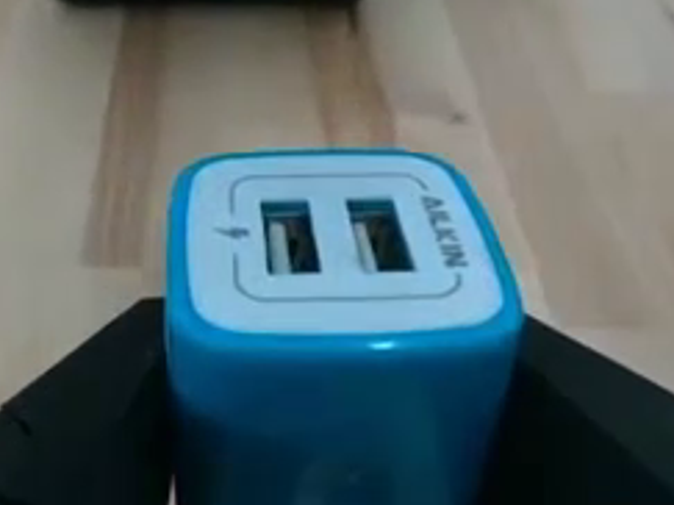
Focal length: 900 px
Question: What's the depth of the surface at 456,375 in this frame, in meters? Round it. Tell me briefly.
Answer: The z-distance from the camera to the surface at 456,375 is 0.08 meters.

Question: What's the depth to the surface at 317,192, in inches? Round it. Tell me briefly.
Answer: From the viewpoint of this photo, the surface at 317,192 is 4 inches away.

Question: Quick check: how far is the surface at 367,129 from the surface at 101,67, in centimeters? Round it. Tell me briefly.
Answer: distance from the surface at 367,129 to the surface at 101,67 is roughly 10 centimeters

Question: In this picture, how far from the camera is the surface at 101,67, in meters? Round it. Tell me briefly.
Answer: The surface at 101,67 appears at a camera distance of 0.31 meters.

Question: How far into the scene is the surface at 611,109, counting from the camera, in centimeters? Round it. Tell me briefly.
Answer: The surface at 611,109 sits 33 centimeters from the camera.

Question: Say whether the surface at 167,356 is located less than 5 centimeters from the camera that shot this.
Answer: No.

